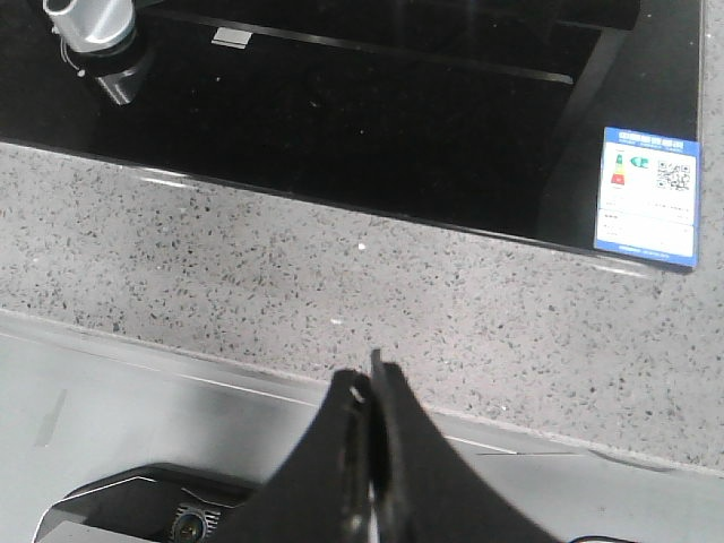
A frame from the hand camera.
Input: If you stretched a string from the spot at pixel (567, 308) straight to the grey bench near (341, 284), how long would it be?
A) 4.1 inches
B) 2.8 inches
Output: A) 4.1 inches
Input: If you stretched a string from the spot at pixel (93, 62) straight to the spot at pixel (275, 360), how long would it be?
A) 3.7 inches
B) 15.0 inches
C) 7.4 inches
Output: C) 7.4 inches
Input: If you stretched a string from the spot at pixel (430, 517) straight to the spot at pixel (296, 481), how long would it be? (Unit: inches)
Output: 0.7 inches
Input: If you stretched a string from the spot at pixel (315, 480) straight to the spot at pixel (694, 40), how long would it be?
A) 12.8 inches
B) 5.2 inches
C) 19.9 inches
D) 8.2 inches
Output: A) 12.8 inches
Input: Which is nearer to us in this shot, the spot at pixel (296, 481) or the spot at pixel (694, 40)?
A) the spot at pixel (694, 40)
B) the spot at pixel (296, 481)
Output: B) the spot at pixel (296, 481)
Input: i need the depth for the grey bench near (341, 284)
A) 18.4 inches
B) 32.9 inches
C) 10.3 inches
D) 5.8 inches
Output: C) 10.3 inches
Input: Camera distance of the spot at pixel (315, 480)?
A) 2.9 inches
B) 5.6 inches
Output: A) 2.9 inches
